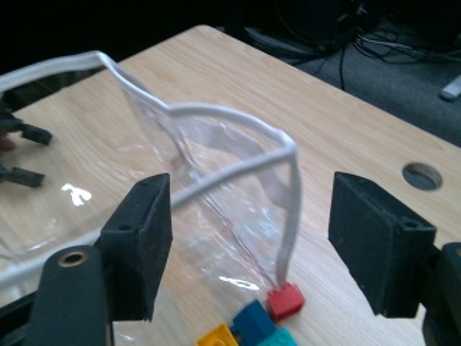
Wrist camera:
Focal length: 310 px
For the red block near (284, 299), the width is 34mm.
